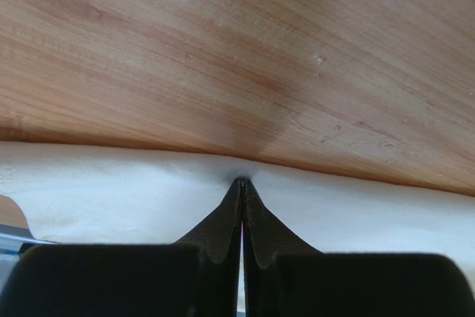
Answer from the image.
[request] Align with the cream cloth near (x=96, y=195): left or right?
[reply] The cream cloth near (x=96, y=195)? left.
